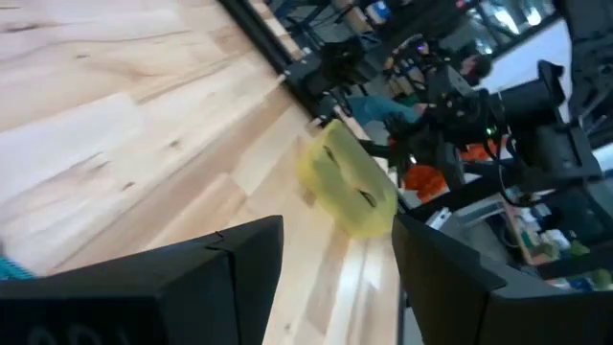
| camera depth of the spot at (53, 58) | 284 millimeters |
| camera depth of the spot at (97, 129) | 284 millimeters |
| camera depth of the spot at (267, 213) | 402 millimeters |
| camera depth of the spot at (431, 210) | 683 millimeters |
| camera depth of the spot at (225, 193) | 364 millimeters |
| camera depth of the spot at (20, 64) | 261 millimeters |
